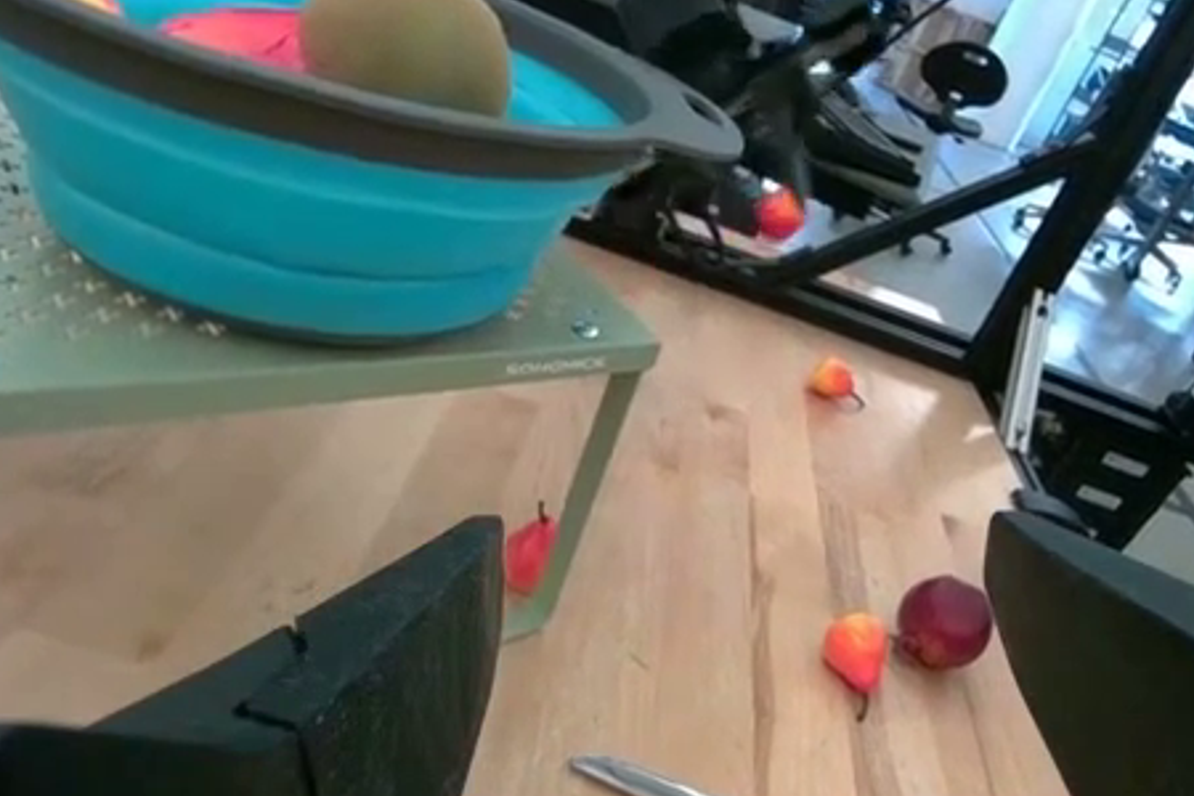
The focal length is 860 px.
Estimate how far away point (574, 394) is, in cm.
55.7
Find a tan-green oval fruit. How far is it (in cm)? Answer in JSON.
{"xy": [404, 38], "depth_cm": 21.2}
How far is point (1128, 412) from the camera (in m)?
0.842
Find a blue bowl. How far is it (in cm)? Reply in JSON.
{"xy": [327, 210], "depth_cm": 19.0}
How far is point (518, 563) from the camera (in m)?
0.392
